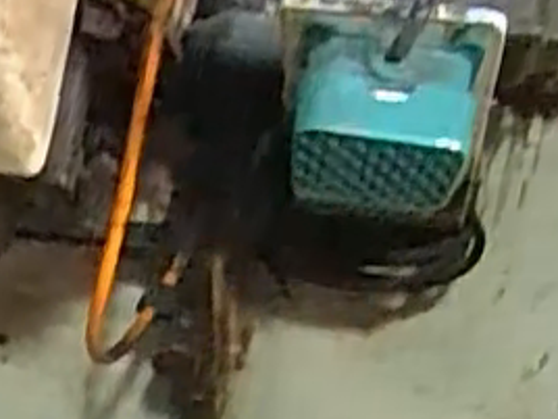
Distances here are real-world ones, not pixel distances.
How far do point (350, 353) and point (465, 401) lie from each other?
74mm

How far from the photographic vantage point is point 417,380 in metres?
0.736

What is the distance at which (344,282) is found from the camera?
64.9cm

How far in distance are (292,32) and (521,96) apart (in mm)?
183

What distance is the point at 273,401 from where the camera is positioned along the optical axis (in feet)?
2.498

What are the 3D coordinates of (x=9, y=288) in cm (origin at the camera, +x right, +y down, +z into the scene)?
(-15.5, 4.6, 73.4)

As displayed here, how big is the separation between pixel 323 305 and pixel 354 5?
0.936 ft

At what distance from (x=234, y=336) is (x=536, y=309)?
0.563 feet

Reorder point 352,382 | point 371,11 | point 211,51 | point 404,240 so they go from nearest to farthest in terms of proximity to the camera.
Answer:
1. point 371,11
2. point 211,51
3. point 404,240
4. point 352,382

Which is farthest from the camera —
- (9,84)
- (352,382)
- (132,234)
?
(352,382)

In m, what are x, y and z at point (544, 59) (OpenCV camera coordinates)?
(0.117, -0.066, 0.564)

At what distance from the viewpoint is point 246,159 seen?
1.913ft

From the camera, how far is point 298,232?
0.618m

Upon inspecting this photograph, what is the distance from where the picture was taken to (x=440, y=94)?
44.7cm

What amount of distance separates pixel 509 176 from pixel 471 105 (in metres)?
0.215

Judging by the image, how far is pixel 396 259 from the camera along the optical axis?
0.626m

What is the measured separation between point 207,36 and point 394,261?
0.155m

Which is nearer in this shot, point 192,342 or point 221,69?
point 221,69

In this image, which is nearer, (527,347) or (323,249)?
(323,249)

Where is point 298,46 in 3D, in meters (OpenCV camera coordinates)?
(0.007, -0.060, 0.473)

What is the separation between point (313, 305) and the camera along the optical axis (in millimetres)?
709

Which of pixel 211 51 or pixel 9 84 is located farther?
pixel 211 51

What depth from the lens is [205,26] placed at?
0.550 metres
